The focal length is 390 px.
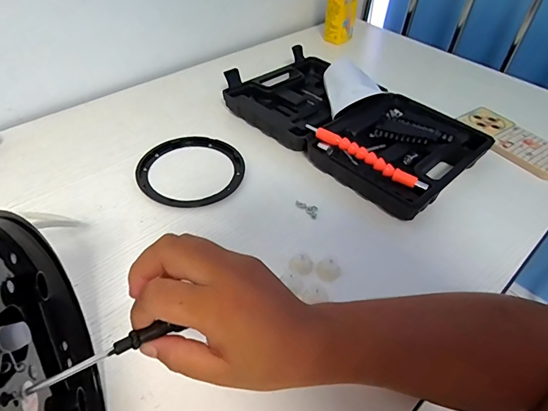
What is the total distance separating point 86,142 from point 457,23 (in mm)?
859

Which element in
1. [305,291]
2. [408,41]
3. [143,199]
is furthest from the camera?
[408,41]

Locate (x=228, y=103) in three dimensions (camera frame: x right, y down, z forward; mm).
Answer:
(-68, -155, 594)

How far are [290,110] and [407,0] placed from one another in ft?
2.070

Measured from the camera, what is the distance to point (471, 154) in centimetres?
49.8

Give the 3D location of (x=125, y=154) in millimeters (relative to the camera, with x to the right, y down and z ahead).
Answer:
(-201, -69, 530)

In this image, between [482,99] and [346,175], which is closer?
[346,175]

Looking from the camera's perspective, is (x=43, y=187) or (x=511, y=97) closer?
(x=43, y=187)

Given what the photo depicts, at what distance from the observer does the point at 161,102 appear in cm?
64.5

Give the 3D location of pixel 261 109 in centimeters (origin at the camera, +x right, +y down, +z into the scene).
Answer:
(-1.7, -13.8, 56.1)

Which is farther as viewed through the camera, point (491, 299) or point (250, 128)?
point (250, 128)

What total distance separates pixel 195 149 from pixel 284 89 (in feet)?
0.620

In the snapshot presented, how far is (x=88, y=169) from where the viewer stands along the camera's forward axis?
506 mm

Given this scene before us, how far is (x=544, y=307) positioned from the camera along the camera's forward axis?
31.8cm

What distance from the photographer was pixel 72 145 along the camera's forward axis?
537 mm

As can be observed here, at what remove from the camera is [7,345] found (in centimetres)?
20.1

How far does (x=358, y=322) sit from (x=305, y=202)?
0.758 ft

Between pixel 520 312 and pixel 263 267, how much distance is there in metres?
0.206

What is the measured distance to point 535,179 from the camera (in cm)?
53.8

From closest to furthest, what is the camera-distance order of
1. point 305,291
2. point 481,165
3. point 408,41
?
point 305,291 < point 481,165 < point 408,41

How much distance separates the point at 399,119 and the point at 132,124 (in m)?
0.398

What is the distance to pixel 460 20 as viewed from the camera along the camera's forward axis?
0.910 metres

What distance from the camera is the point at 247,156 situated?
0.527 m
